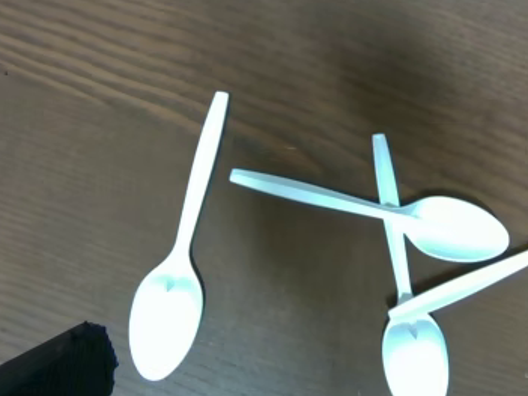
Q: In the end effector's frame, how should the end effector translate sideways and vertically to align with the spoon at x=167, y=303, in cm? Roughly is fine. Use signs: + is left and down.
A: (9, 11)
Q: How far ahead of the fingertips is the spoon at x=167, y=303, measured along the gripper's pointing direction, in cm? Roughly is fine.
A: 14
